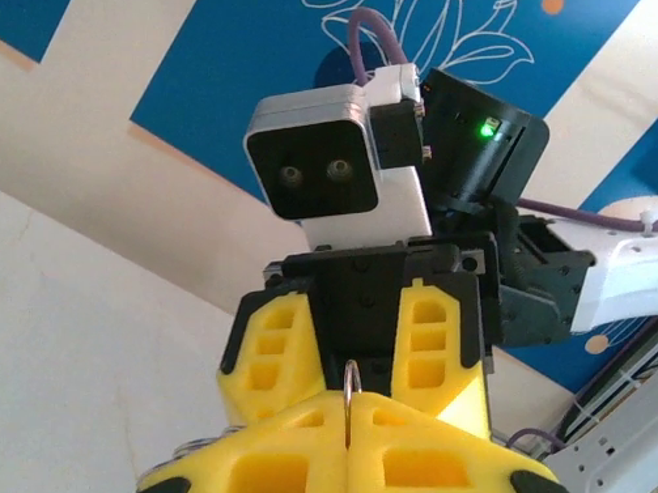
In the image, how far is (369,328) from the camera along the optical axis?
0.21 meters

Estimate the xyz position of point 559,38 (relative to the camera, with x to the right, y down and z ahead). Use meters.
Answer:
(0.276, -0.249, 0.596)

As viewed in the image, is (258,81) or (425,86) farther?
(258,81)

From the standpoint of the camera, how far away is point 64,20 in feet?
1.86

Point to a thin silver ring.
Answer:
(352, 396)

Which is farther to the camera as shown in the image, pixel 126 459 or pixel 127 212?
pixel 127 212

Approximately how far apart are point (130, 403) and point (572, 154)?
59.0cm

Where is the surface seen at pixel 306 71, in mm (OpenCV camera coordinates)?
(-26, -207, 601)

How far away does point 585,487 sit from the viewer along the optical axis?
442mm

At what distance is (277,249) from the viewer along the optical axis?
0.69 m

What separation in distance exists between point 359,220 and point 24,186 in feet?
1.94

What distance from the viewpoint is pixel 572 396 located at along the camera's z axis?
826 mm

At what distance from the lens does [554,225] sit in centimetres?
33.0

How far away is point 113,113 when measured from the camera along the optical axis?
0.61 meters

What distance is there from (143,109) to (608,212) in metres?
0.62

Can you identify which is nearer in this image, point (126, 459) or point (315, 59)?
point (126, 459)

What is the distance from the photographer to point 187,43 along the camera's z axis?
1.911 ft

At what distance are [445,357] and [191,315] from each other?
1.635 feet
